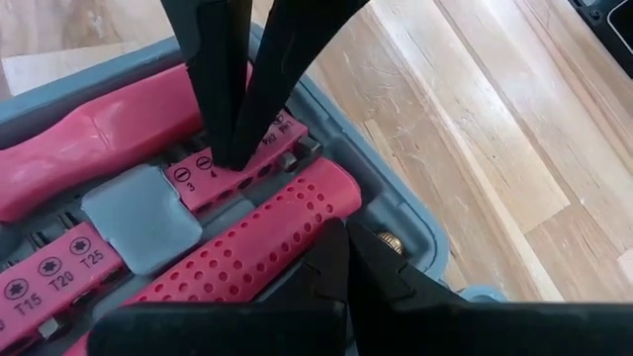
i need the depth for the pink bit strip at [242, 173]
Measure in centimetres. 10.8
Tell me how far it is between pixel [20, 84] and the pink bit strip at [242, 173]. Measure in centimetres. 8.9
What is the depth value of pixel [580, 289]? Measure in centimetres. 15.5
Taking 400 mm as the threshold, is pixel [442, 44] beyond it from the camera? no
